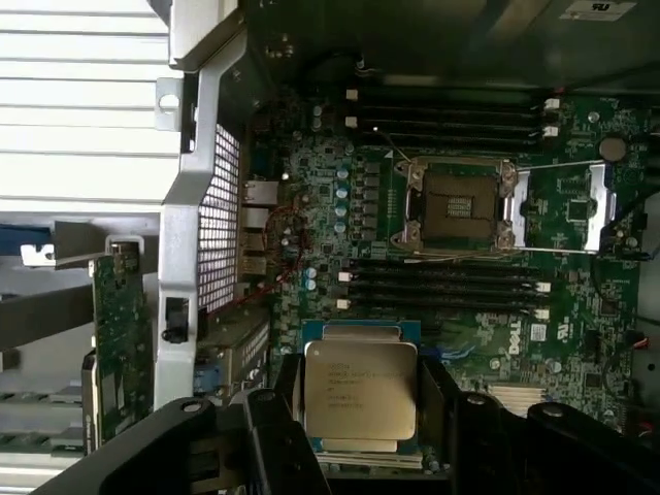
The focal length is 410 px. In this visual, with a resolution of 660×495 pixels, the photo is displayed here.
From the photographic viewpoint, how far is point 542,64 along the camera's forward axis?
0.271 metres

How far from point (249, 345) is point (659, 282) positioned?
0.999ft

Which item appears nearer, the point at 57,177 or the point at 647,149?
the point at 647,149

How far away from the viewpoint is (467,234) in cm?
31.7

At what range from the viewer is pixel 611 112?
31.5 cm

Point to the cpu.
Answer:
[360,397]

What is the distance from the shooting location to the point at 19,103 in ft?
1.122

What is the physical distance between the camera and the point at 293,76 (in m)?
0.310

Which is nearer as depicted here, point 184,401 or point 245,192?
point 184,401

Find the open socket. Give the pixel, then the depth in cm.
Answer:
[456, 207], 31.7 cm

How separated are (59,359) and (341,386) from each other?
0.314 metres

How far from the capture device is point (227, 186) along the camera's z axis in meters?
0.264

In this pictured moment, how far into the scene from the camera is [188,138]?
0.188 m

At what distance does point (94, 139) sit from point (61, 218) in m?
0.073

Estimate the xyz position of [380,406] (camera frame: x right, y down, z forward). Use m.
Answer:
(0.016, 0.050, 0.132)

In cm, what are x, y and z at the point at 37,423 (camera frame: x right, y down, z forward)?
(-24.6, 14.4, 33.9)

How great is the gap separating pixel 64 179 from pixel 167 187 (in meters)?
0.091

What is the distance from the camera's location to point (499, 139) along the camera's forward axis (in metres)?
0.317

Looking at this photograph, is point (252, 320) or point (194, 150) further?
point (252, 320)
